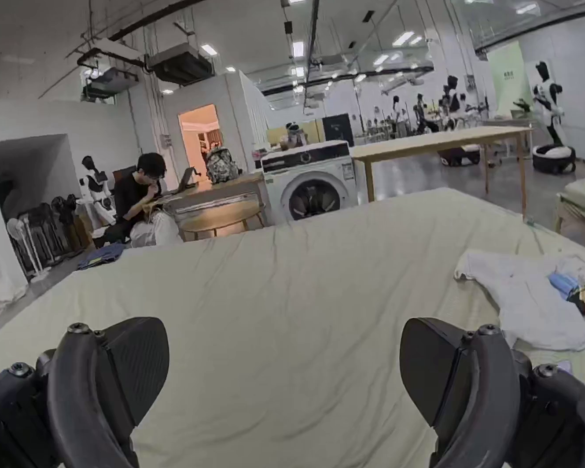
what depth is point 74,200 at 3.37 m.
what depth is point 240,0 at 4.73 m.
what depth is point 254,209 at 2.02 m.
what depth is point 209,18 at 5.19 m.
what depth is point 81,232 at 3.79 m.
what depth is point 333,234 at 0.92 m.
How far off is point 267,180 from whoever took this picture? 1.61 m.
